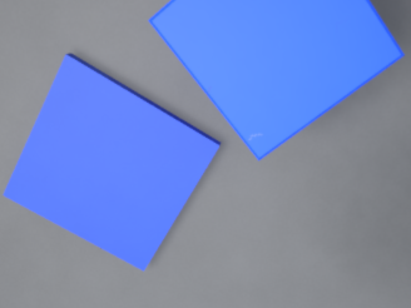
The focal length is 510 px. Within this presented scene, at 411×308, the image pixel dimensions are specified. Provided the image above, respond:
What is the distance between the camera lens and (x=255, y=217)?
17.5 centimetres

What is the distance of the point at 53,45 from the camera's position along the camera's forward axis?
16.7 centimetres

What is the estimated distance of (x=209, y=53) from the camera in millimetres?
120

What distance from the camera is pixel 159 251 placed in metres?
0.18

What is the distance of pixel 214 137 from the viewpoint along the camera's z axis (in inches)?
6.63

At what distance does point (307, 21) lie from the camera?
11.5cm

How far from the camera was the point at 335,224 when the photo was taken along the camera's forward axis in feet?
0.56

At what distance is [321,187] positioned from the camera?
168mm

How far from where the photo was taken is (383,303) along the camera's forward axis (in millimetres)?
178
